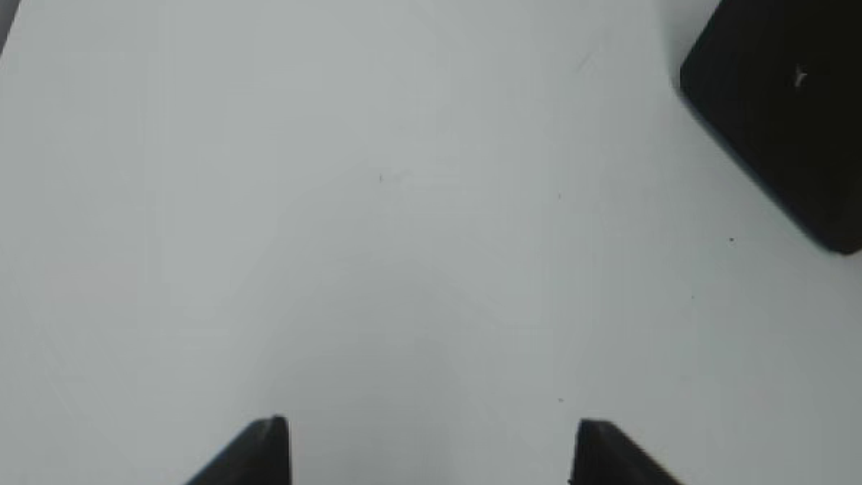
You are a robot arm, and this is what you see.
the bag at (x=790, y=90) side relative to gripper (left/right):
right
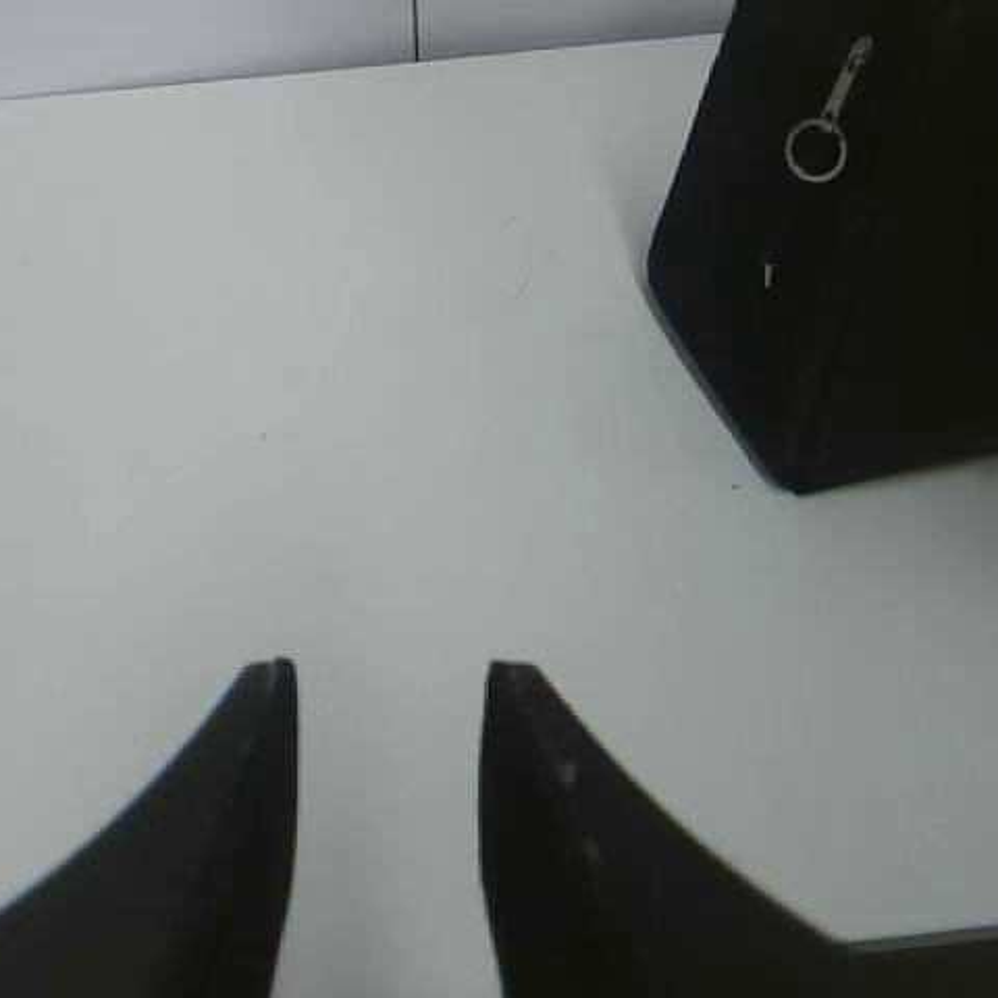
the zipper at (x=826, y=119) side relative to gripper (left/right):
right
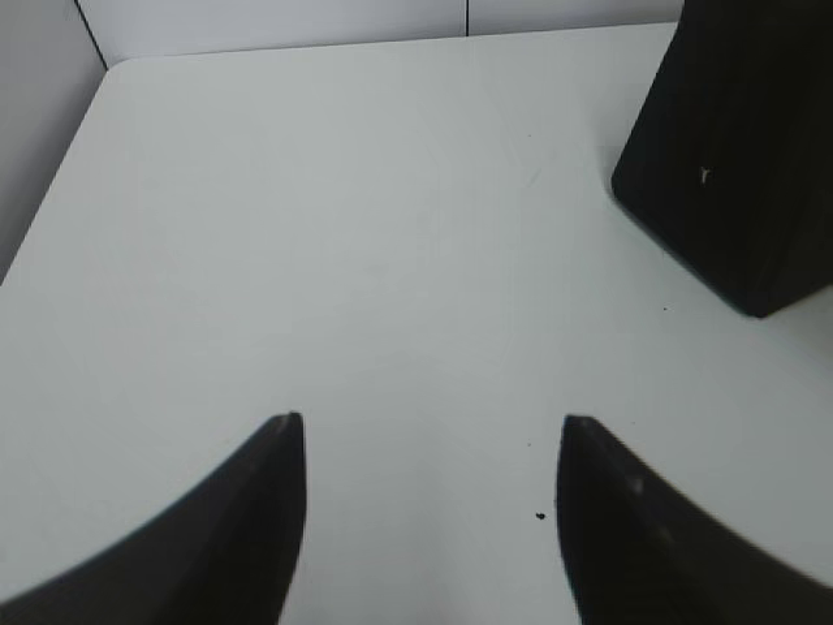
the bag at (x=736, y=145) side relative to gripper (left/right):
right
